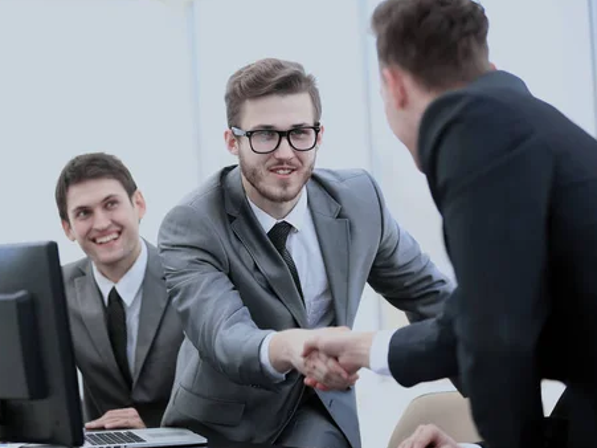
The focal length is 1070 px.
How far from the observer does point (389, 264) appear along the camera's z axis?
340 cm

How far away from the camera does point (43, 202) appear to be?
28.1 ft

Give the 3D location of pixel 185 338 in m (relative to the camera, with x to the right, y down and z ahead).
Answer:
(-0.36, 0.37, 3.44)

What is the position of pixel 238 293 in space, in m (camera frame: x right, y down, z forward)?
(-0.17, 0.20, 3.11)

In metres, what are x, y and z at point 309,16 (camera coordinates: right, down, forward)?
(0.07, -1.44, 7.45)

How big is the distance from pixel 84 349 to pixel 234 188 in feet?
3.35

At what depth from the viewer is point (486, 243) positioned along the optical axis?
1.63 meters

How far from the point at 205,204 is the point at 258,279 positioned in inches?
11.0

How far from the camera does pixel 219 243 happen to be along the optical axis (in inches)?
123

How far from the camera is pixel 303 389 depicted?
3.15 metres

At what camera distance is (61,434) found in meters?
2.15

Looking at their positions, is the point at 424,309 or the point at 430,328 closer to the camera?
the point at 430,328

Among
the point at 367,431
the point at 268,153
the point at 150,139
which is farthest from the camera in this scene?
the point at 150,139

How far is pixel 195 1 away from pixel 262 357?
6541 mm

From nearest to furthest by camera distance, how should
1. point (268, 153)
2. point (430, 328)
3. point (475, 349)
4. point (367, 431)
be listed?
point (475, 349) → point (430, 328) → point (268, 153) → point (367, 431)

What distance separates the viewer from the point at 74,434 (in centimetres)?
213

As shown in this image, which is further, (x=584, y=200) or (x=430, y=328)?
(x=430, y=328)

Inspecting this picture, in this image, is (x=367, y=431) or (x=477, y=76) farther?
(x=367, y=431)

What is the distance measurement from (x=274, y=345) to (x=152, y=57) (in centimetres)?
658

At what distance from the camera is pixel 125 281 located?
3.97 m

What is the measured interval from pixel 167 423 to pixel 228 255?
56cm

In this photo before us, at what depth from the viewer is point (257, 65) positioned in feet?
10.8

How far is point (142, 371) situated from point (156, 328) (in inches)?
6.4
